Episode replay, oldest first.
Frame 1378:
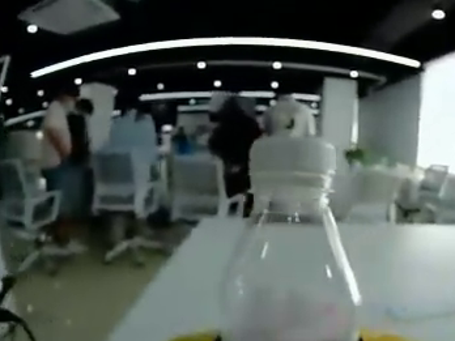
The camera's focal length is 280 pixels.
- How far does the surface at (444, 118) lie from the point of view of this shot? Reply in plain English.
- The camera sees the surface at (444, 118) at a depth of 10 feet.
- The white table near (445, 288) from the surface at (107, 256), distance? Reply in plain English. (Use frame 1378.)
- The Euclidean distance from the white table near (445, 288) to the surface at (107, 256) measures 8 feet.
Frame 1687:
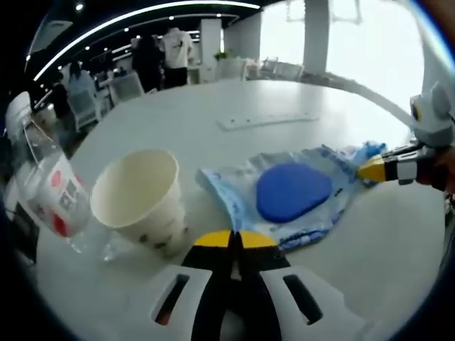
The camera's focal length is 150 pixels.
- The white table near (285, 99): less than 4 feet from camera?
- Yes
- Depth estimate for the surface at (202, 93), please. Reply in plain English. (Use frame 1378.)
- The camera sees the surface at (202, 93) at a depth of 18 feet.
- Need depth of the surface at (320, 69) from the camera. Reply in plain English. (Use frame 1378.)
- The camera's distance to the surface at (320, 69) comes out to 16 feet.
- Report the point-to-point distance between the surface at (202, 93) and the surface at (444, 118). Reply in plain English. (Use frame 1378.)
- Taking depth into account, the surface at (202, 93) and the surface at (444, 118) are 14 feet apart.
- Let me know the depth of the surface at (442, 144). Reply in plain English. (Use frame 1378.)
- The estimated depth of the surface at (442, 144) from the camera is 10 feet.
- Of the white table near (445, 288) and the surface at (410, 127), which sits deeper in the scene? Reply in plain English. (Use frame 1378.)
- In terms of distance to the camera, between the white table near (445, 288) and the surface at (410, 127) the larger belongs to the surface at (410, 127).
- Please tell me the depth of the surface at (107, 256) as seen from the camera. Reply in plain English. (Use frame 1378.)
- Looking through the camera, the surface at (107, 256) is about 8 feet away.
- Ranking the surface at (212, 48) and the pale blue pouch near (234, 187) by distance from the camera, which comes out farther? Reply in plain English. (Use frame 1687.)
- Depth comparison of the surface at (212, 48) and the pale blue pouch near (234, 187): the farther is the surface at (212, 48).
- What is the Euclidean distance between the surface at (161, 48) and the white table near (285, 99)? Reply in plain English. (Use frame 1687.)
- The surface at (161, 48) and the white table near (285, 99) are 7 feet apart.
